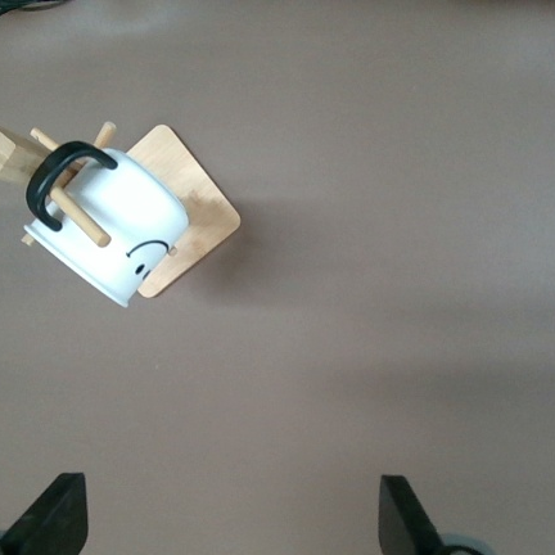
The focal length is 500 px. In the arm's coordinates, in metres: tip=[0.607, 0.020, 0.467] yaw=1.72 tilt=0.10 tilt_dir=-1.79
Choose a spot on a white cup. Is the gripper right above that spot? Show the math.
White cup: at (145, 219)
Spot straight below the gripper: (293, 343)
Error right in the image ≈ -0.092 m
Error up in the image ≈ 0.122 m
Image right, in the arm's axes = (cos(yaw), sin(yaw)) = (cos(1.72), sin(1.72)) = (-0.149, 0.989)
Image up, in the arm's axes = (-sin(yaw), cos(yaw)) = (-0.989, -0.149)
Move = error right × image right + error up × image up = -0.092 × (-0.149, 0.989) + 0.122 × (-0.989, -0.149) = (-0.107, -0.109) m
New position = tip + move = (0.607, 0.020) + (-0.107, -0.109) = (0.500, -0.089) m
Distance to move = √((-0.107)² + (-0.109)²) = 0.153 m
Lined up (within 0.02 m)? 0.153 ≥ 0.02, so no
